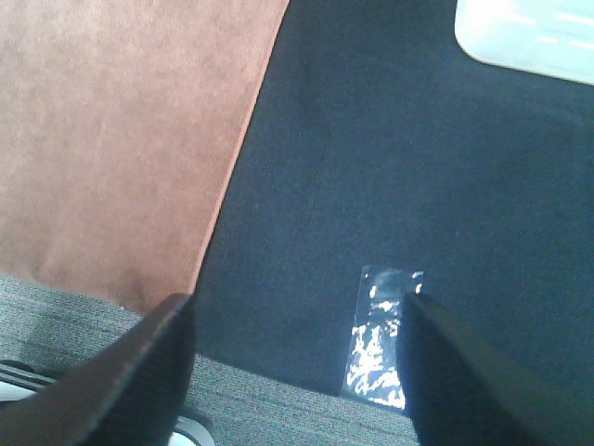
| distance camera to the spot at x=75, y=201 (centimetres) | 36.1 |
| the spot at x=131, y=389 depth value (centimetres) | 7.8 |
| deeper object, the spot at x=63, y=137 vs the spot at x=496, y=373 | spot at x=63, y=137 |
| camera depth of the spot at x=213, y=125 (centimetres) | 38.6 |
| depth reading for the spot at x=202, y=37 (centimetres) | 40.8 |
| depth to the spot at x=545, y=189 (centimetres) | 38.9 |
